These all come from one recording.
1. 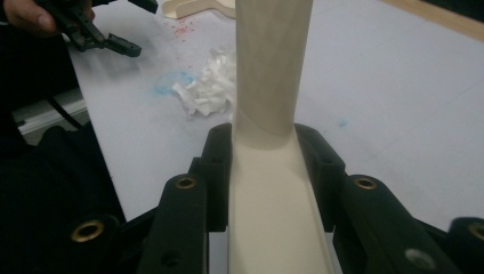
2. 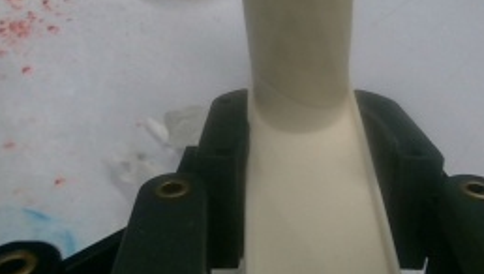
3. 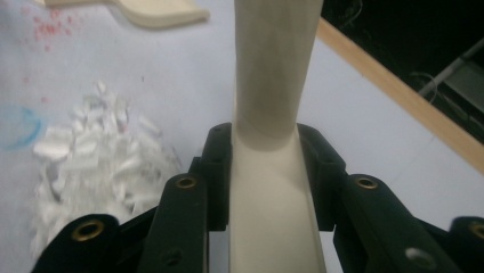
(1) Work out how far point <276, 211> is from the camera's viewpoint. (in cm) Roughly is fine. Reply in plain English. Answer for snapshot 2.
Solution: It's 8 cm away.
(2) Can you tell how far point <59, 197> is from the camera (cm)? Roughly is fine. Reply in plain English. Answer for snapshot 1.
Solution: 25 cm, roughly.
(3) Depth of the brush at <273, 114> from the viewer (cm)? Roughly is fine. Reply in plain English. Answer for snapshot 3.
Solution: 9 cm from the camera.
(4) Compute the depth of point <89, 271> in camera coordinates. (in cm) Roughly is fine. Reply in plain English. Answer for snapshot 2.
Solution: 7 cm.
